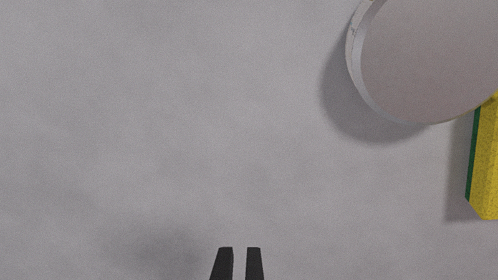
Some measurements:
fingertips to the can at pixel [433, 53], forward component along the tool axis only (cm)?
About 9.3 centimetres.

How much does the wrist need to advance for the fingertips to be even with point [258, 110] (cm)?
About 12.2 centimetres.

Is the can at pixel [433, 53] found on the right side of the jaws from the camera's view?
Yes.

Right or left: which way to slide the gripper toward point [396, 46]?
Right.

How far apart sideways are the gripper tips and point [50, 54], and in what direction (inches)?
Left: 5.6 inches.

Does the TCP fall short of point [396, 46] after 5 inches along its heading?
No.

